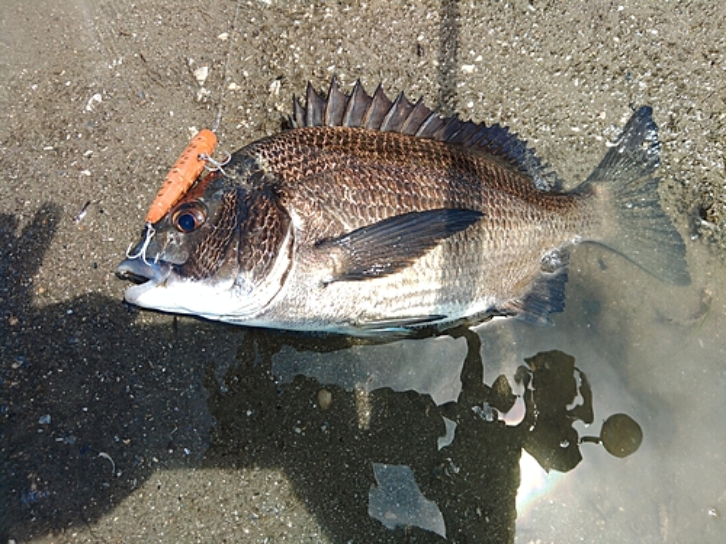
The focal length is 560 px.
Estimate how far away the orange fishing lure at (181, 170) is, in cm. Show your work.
Opposite edges: (212, 131), (147, 223)
Actual span ≈ 7.4 cm
Span in pixels = sqrt((212 - 147)^2 + (223 - 131)^2) = 113 px
Depth = focal length * actual span / span in pixels = 560 * 7.4 / 113 = 36.7 cm
